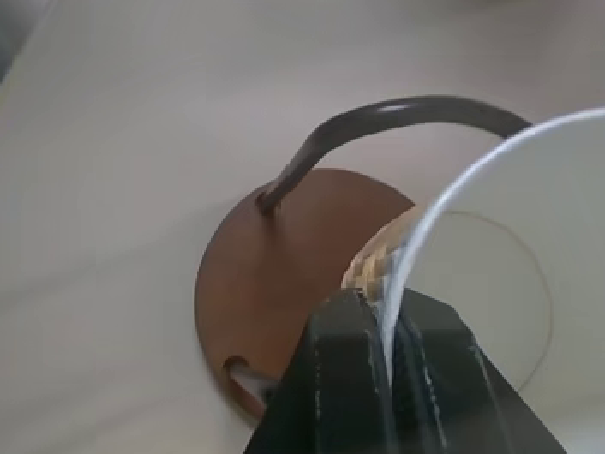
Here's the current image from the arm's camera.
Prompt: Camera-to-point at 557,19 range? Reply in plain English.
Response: The point at 557,19 is at a depth of 32.3 centimetres.

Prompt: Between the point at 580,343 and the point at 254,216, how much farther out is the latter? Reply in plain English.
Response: The point at 254,216 is more remote from the camera than the point at 580,343 by 13.1 centimetres.

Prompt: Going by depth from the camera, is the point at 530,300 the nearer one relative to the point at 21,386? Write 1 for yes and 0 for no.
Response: 1

